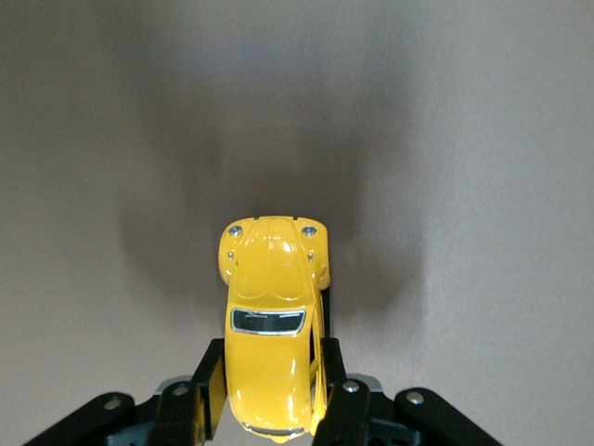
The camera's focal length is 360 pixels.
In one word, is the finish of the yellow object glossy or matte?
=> Glossy
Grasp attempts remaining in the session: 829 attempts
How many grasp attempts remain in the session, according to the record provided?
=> 829 attempts
From where the camera stands, is the spot at (x=329, y=172) or the yellow beetle car at (x=272, y=325) closer?
=> The yellow beetle car at (x=272, y=325).
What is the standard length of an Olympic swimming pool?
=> An Olympic swimming pool is 50 metres long.
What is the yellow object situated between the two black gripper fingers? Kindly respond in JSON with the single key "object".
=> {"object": "toy car"}
depth of the spot at (x=210, y=417)
Give it in metres. No need to be exact.
=> ~0.12 m.
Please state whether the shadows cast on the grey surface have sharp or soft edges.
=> The shadows on the grey surface have soft, blurred edges.
